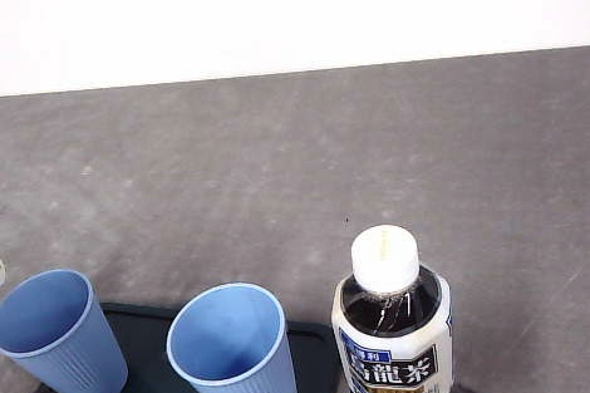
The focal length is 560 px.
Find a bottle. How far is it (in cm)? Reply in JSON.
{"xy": [393, 330], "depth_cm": 27.3}
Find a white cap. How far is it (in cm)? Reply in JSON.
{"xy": [384, 249], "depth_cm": 26.4}
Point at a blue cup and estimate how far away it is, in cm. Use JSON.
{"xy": [49, 327], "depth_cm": 47.4}
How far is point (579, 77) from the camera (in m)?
0.621
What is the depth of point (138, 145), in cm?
74.2
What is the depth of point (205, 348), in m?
0.420
